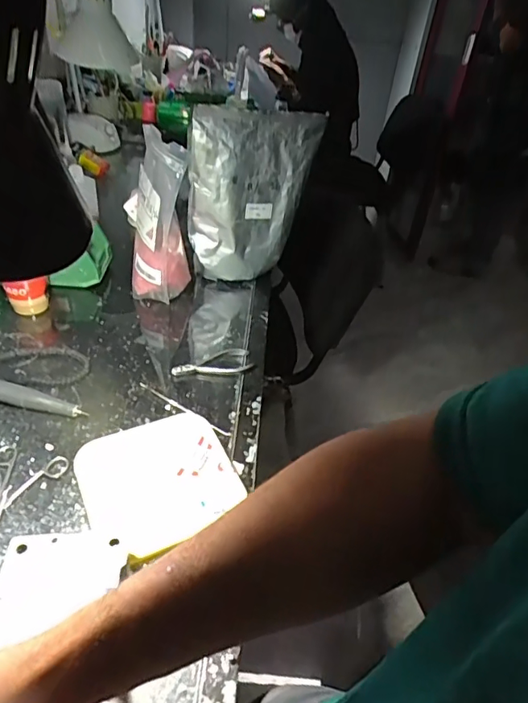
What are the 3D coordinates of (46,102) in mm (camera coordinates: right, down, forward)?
(-575, -658, 1353)

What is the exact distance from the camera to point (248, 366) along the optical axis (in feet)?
2.635

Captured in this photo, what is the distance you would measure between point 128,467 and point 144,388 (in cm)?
15.4

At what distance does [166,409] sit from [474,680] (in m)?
0.575

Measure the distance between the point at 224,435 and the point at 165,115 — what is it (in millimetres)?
1441

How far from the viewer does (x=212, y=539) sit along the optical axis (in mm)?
277

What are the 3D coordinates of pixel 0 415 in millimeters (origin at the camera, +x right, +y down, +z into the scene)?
(-356, 87, 693)

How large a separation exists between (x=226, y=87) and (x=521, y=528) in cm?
213.7

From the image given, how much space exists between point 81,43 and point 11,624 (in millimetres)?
1188

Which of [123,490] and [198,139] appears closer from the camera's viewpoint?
[123,490]

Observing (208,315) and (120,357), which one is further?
(208,315)

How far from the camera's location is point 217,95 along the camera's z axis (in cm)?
204.9

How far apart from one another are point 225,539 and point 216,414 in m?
0.464

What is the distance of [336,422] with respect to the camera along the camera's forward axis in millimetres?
1746

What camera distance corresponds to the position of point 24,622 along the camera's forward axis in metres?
0.447

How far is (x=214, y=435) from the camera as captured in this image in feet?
2.255

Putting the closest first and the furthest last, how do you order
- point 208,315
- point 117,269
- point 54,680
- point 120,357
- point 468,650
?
point 468,650 → point 54,680 → point 120,357 → point 208,315 → point 117,269

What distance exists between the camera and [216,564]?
267mm

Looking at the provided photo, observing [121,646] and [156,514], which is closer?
[121,646]

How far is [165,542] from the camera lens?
570 millimetres

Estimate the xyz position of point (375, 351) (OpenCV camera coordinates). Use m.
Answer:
(0.418, 0.002, 1.922)

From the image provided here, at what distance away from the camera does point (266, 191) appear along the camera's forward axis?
92.6 centimetres

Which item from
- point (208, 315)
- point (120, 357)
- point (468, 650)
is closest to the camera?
point (468, 650)
